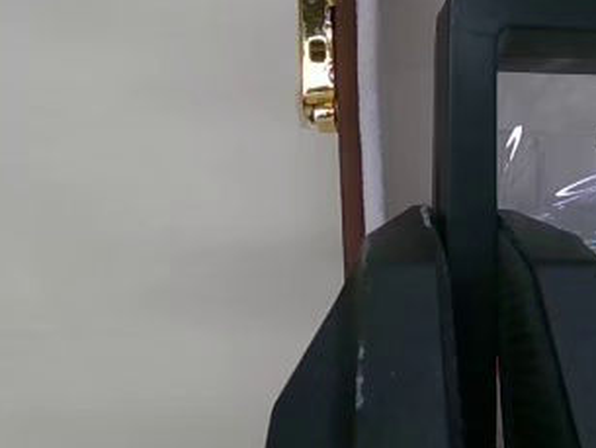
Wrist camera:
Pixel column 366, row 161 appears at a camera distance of 0.12 m.
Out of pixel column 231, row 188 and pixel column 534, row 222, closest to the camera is pixel column 534, row 222.
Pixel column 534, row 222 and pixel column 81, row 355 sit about 0.10 m from each other.
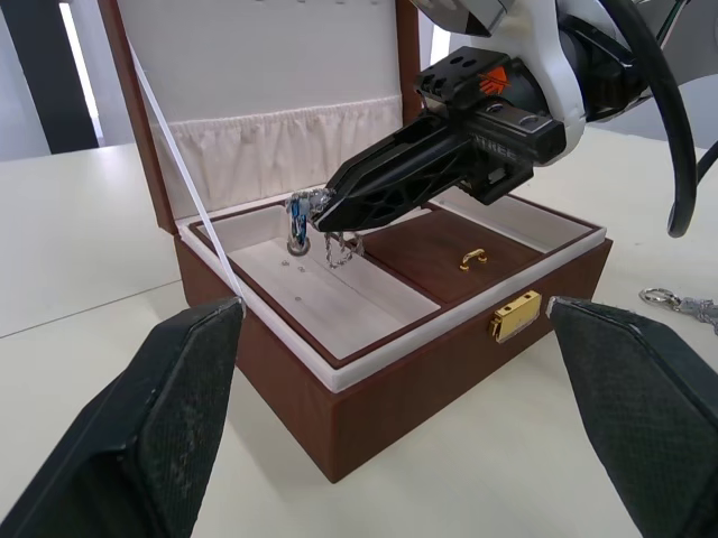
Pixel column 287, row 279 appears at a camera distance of 0.27 m.
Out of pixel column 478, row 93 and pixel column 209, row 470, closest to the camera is pixel column 209, row 470.
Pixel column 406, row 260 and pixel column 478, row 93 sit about 0.10 m from each other.
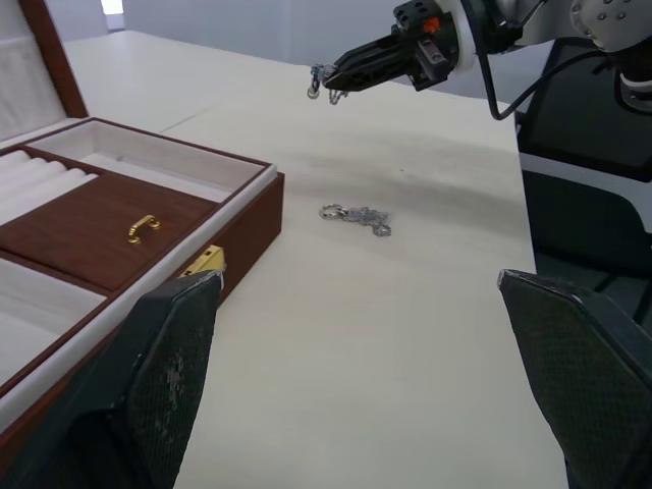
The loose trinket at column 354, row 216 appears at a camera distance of 0.33 m.
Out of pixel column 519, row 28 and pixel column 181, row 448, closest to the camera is pixel column 181, row 448.
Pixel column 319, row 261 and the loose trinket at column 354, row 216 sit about 0.06 m from each other.
